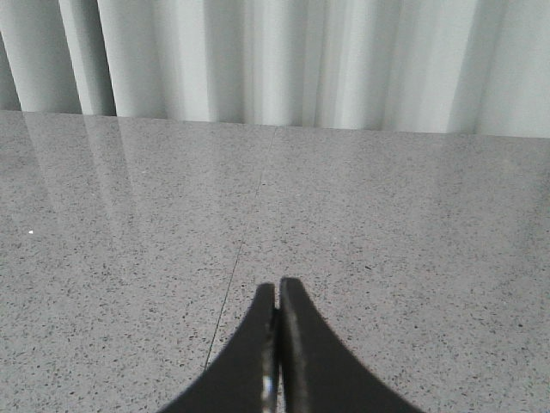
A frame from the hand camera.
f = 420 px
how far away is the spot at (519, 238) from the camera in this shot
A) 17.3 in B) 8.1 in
A)

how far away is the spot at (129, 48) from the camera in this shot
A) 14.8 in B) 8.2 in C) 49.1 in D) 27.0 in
D)

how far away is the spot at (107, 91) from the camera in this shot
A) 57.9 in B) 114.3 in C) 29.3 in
C)

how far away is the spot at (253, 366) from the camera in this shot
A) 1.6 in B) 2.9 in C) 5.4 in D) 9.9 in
B)

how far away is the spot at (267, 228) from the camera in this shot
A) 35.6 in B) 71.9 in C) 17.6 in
C)

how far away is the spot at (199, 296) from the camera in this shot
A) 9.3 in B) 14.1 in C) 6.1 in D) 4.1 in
B)

